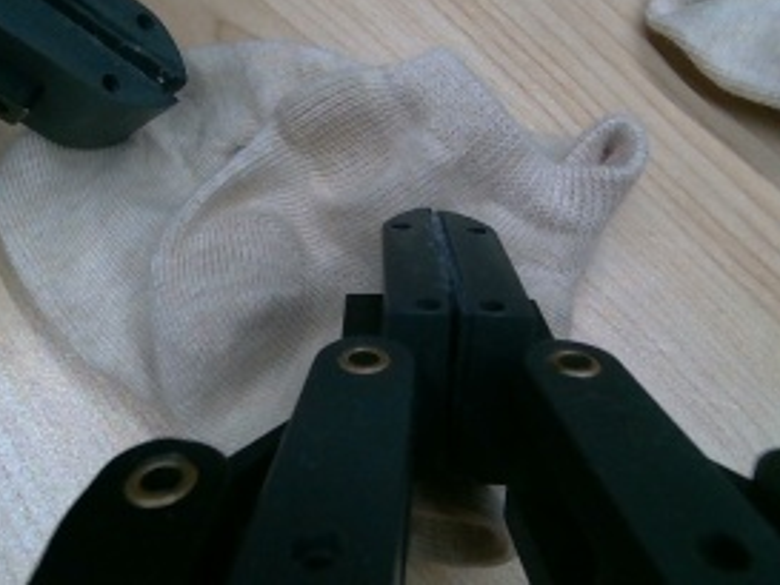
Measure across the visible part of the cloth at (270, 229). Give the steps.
Real size ≈ 8.9 cm
Opposite edges: (44, 310), (531, 137)
Size in pixels = sqrt((531 - 44)^2 + (310 - 137)^2) = 517 px
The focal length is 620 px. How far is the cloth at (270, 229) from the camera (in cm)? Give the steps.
Distance = focal length * real size / size in pixels = 620 * 8.9 / 517 = 10.7 cm
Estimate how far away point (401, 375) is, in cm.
6.4
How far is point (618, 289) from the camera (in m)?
0.12
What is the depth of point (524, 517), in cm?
7.0
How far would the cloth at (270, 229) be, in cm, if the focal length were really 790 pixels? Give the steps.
Distance = focal length * real size / size in pixels = 790 * 8.9 / 517 = 13.6 cm
